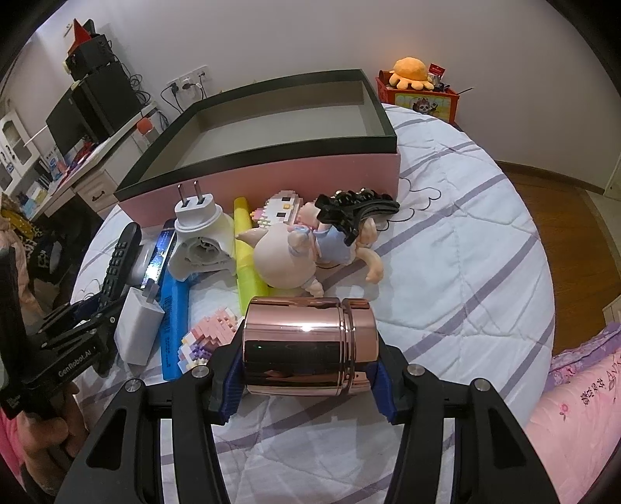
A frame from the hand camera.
Is the tin near x=307, y=345 nearer to the camera than the surface at x=425, y=303, or the other way round?
Options: the tin near x=307, y=345 | the surface at x=425, y=303
the tin near x=307, y=345

What depth would a depth sensor at the camera report for the box near x=268, y=175?
Options: 1023 millimeters | 562 millimeters | 309 millimeters | 169 millimeters
169 millimeters

the camera and the surface at x=282, y=276 less than 200 millimeters apart?
Options: No | Yes
Yes

Does the surface at x=496, y=285 appear deeper in the image than the surface at x=271, y=184?
Options: No | Yes
No

